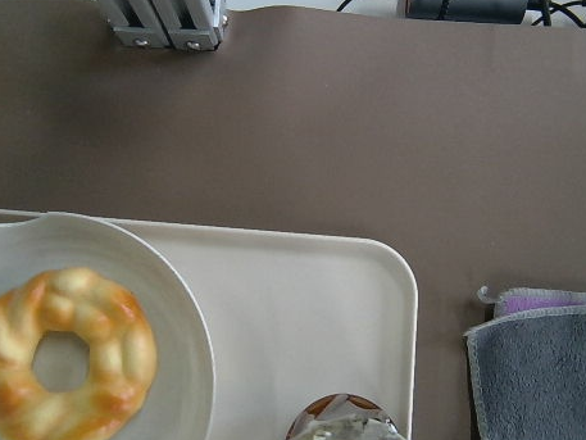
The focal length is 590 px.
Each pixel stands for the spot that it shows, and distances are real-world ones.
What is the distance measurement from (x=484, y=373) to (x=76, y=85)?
0.31 meters

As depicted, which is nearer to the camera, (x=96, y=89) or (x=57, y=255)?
(x=57, y=255)

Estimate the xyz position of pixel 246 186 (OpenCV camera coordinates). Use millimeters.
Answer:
(-29, -21, 377)

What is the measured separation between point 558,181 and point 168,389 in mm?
272

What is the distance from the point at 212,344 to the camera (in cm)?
36.0

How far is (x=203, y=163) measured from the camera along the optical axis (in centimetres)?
38.0

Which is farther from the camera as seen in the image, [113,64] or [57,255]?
[113,64]

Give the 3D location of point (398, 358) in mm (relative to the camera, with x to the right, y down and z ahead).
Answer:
(63, 83, 354)

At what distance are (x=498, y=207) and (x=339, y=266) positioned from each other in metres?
0.11

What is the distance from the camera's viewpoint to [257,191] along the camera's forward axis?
1.232ft

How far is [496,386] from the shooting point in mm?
344

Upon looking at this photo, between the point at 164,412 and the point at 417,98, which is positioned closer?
the point at 164,412

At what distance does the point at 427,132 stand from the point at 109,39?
217 mm

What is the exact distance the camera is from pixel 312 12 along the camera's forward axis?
393 mm

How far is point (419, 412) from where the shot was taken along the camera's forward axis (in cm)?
35.0

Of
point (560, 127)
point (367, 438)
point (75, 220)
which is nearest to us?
point (367, 438)

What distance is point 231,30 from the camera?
15.47 inches

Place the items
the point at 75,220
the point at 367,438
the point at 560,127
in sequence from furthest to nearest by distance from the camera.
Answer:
1. the point at 560,127
2. the point at 75,220
3. the point at 367,438

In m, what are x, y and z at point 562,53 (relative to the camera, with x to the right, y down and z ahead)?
(0.176, -0.109, 0.383)

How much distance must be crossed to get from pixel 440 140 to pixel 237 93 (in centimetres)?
13.4

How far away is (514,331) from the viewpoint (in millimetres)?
346

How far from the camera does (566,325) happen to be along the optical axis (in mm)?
347

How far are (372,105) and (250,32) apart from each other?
9.4 cm
